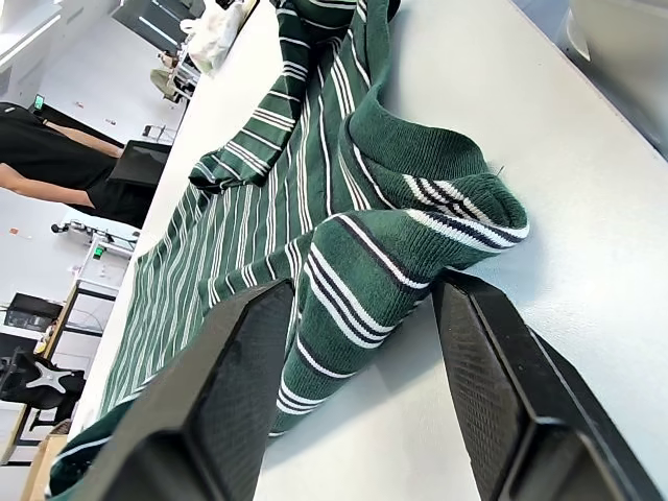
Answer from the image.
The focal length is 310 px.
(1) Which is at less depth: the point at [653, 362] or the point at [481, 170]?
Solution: point at [653, 362]
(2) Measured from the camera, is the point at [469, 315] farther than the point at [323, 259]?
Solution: No
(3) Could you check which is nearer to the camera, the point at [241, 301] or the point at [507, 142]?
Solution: point at [241, 301]
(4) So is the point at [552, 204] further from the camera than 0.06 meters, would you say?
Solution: Yes
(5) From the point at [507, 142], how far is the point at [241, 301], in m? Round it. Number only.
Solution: 0.10
